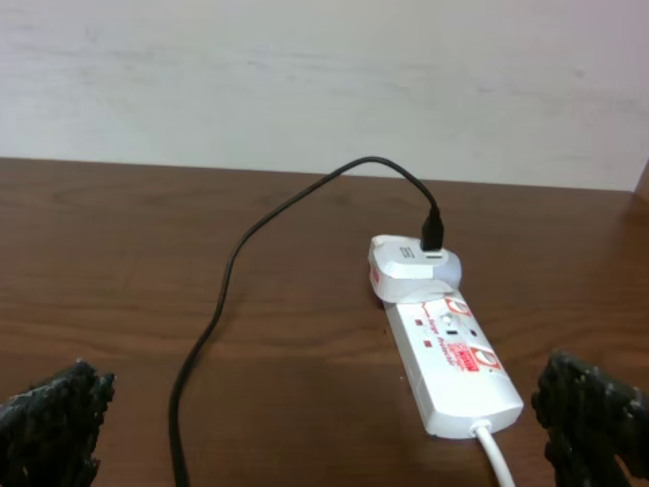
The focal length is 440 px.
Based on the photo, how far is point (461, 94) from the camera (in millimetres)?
578

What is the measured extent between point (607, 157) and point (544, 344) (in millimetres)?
411

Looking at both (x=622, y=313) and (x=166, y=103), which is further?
(x=166, y=103)

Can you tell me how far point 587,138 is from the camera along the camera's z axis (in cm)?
62.4

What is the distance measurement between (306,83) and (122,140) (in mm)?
255

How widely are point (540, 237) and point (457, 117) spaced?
7.54 inches

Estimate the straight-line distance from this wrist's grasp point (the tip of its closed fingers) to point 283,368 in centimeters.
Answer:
23.3

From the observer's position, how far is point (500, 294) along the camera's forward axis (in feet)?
1.392

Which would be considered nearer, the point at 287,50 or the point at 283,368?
the point at 283,368

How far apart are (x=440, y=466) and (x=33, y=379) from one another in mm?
270

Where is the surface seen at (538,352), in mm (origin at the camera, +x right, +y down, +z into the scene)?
(173, 88, 360)

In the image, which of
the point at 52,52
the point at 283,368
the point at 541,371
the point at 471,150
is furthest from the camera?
the point at 471,150

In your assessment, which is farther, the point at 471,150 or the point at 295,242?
the point at 471,150

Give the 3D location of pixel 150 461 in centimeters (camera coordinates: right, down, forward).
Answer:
(-10.0, 12.6, 24.8)

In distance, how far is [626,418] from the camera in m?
0.071

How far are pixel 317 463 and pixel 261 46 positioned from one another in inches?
18.19

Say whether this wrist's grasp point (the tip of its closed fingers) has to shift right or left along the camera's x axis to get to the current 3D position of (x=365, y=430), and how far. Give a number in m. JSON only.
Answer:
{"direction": "right", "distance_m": 0.030}

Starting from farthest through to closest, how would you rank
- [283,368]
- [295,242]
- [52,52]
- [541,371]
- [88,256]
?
[52,52]
[295,242]
[88,256]
[541,371]
[283,368]

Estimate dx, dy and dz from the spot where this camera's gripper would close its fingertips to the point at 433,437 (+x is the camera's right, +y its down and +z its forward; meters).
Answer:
(0.073, 0.089, 0.187)

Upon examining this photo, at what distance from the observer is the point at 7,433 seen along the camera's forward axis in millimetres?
66

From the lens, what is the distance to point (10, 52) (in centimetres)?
50.5

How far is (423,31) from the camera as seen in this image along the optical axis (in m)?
0.534

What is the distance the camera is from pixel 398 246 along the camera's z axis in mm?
364

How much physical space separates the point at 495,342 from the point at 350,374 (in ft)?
0.427

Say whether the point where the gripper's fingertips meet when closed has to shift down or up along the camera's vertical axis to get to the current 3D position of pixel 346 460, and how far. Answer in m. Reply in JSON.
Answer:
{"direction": "down", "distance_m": 0.095}

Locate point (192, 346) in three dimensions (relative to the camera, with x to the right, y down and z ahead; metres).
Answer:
(-0.099, 0.078, 0.327)

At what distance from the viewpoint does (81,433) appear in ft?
0.277
